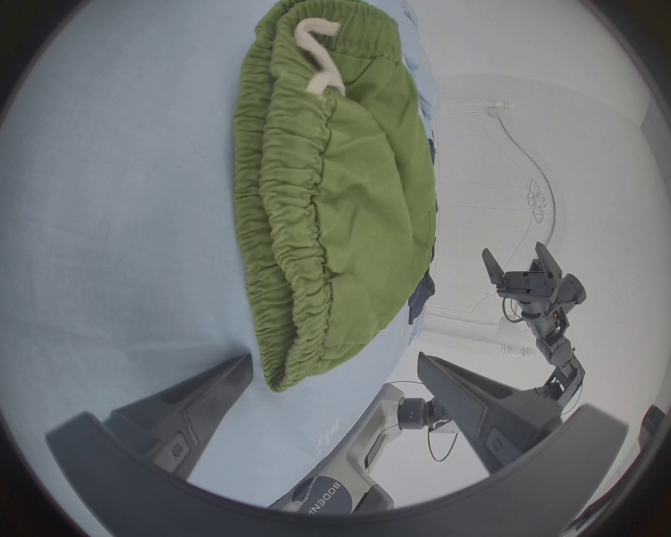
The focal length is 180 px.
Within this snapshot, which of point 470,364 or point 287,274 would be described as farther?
point 470,364

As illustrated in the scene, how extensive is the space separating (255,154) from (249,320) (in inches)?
2.89

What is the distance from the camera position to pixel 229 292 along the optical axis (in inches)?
2.74

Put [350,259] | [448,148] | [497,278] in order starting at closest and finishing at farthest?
1. [350,259]
2. [497,278]
3. [448,148]

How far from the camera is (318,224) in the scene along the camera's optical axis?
88mm

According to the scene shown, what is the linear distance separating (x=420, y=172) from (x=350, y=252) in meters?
0.110

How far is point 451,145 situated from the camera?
78.4cm

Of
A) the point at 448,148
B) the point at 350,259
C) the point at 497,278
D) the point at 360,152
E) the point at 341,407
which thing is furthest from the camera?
the point at 448,148

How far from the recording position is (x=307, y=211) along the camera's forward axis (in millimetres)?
80

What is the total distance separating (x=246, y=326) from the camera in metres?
0.078

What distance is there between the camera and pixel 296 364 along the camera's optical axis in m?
0.082

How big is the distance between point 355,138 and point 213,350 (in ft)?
0.401

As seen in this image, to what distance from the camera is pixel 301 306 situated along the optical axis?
78mm

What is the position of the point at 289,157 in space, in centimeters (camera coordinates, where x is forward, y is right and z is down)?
(6.6, -1.9, -4.6)

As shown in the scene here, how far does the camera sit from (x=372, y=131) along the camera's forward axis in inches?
3.47

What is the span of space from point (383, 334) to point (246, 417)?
0.836ft

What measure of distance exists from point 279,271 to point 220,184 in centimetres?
4.4

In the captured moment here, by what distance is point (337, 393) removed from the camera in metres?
0.171

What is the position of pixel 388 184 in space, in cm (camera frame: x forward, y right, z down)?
(11.3, 3.6, -5.7)

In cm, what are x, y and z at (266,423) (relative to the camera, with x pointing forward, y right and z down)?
(8.7, -4.3, 9.6)

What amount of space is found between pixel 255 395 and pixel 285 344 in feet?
0.124

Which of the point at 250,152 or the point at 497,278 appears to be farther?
the point at 497,278

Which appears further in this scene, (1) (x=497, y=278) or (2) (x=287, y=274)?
(1) (x=497, y=278)
